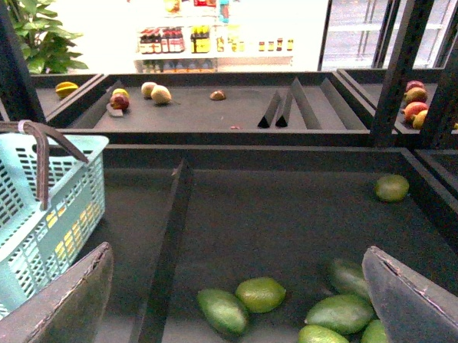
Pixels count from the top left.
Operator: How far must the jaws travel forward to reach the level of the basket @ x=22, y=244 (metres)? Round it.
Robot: 0.25m
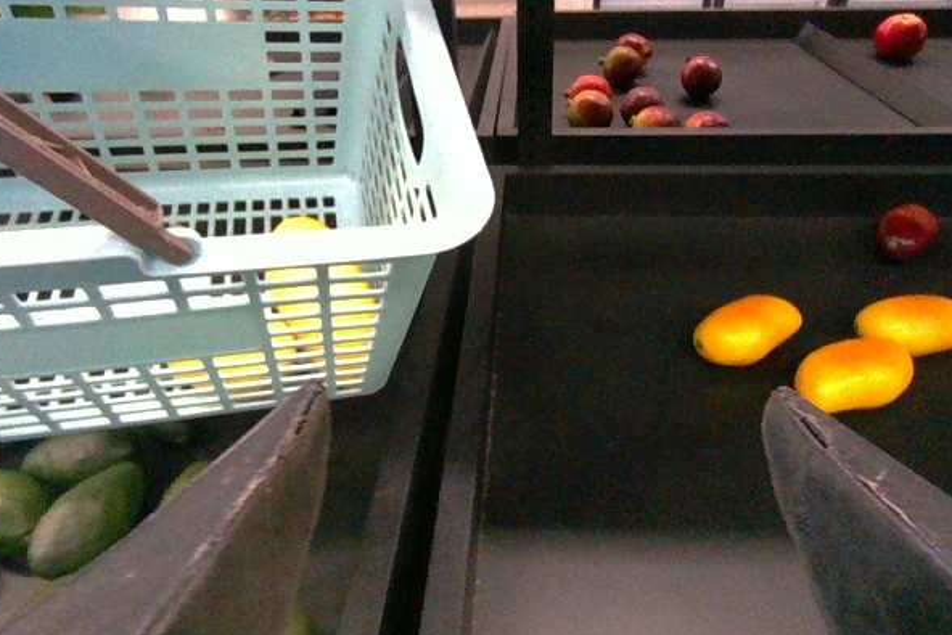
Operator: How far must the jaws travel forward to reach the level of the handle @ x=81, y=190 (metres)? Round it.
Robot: 0.10m
